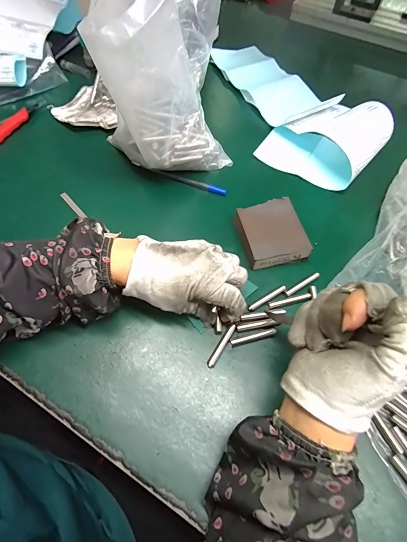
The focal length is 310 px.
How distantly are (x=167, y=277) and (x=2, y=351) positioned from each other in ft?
0.587

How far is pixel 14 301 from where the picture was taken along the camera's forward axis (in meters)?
0.271

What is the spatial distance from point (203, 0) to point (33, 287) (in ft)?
1.337

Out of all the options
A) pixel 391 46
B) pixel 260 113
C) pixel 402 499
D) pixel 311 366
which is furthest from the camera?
pixel 391 46

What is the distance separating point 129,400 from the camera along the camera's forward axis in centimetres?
28.7

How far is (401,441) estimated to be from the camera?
27.0cm

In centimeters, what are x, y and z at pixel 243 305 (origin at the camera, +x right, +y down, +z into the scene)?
(4.0, 3.4, 30.6)

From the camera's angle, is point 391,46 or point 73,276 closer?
point 73,276

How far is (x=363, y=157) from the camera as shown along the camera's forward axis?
40.9 cm

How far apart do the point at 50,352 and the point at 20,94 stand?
1.512 feet

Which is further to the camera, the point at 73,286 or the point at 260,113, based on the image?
the point at 260,113

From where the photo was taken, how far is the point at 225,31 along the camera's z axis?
2.371 ft

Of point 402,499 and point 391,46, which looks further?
point 391,46

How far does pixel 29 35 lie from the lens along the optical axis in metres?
0.528

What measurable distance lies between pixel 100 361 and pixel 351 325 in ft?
0.754

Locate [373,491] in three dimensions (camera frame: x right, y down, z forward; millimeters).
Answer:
(140, 182, 256)

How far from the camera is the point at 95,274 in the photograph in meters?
0.277

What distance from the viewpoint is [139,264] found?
0.929 ft

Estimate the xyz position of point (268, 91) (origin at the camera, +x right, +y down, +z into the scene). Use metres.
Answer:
(0.111, -0.307, 0.531)

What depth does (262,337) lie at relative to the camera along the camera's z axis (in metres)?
0.318

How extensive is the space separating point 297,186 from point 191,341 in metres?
0.266

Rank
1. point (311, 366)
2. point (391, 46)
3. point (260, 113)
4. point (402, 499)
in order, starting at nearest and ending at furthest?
point (311, 366) → point (402, 499) → point (260, 113) → point (391, 46)

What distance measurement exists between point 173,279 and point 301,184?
26.1cm
